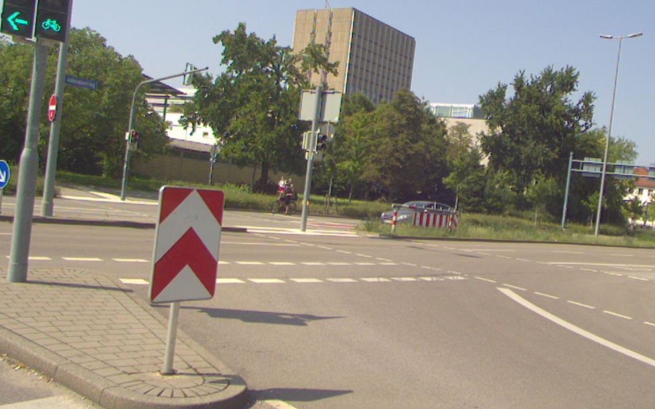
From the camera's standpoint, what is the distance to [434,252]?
18.4m

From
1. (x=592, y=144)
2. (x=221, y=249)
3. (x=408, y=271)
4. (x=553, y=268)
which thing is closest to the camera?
(x=221, y=249)

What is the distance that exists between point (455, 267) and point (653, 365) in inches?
281

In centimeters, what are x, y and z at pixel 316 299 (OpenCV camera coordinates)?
(-12, 121, 890)

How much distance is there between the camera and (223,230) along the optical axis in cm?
499

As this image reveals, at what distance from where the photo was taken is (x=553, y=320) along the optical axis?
369 inches

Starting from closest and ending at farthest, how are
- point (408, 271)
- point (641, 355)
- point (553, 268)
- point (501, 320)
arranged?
point (641, 355) → point (501, 320) → point (408, 271) → point (553, 268)

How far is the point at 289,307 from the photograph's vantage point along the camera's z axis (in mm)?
8230

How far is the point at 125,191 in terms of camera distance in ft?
105

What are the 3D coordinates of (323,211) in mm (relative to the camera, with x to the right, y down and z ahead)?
(-123, 422, 40119)

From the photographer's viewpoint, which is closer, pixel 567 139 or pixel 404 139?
pixel 404 139

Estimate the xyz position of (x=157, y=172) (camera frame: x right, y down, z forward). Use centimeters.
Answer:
(-1311, -239, 5448)

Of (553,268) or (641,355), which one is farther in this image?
(553,268)

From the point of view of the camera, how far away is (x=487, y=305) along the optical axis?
9.87 m

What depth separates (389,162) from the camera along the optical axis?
61594 millimetres

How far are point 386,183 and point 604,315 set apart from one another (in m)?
51.8

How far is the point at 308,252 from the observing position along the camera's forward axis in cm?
1472

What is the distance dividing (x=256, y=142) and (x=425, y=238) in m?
24.3

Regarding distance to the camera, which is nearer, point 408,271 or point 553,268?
point 408,271

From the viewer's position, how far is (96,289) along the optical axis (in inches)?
283

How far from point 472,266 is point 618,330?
19.3 ft

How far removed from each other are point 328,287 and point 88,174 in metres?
38.0

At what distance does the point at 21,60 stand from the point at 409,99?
119ft
